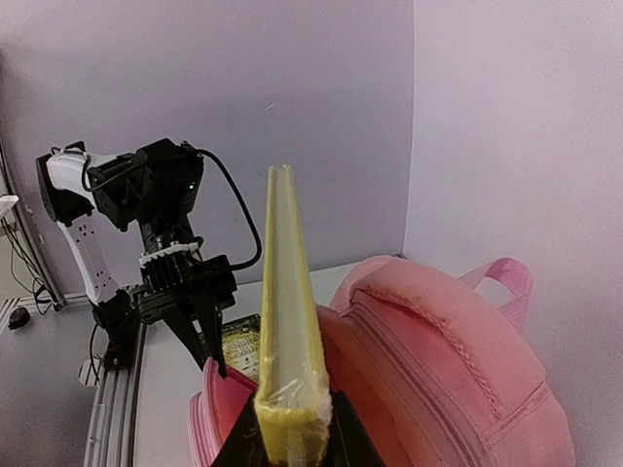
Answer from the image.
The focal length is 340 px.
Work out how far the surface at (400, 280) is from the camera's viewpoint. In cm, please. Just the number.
22
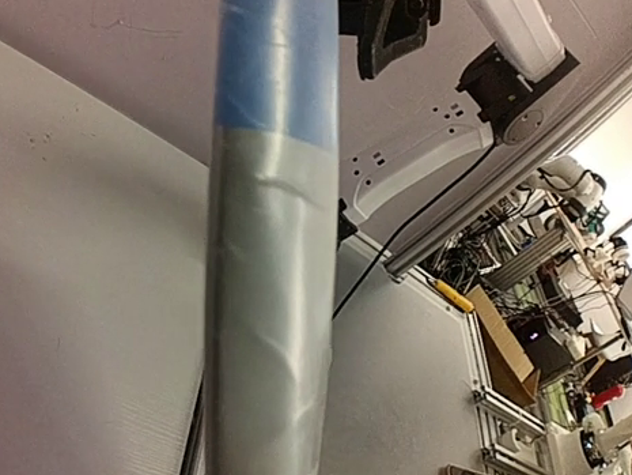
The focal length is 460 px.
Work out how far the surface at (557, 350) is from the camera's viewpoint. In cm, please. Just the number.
255
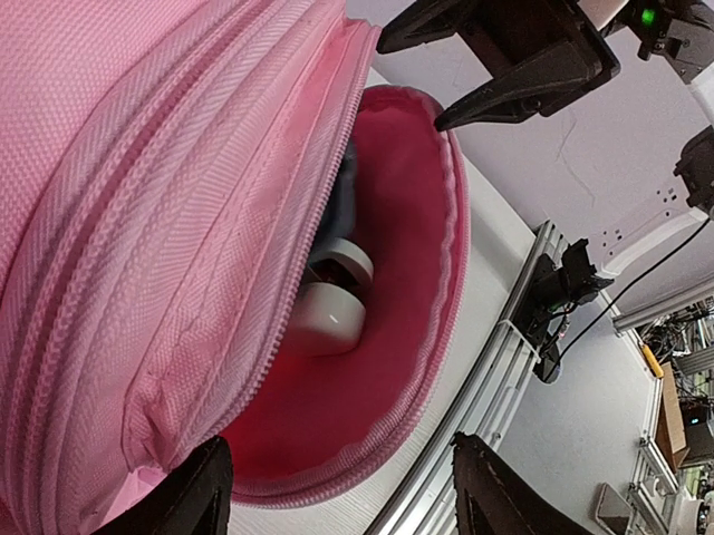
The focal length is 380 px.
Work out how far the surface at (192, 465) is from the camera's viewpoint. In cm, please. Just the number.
7
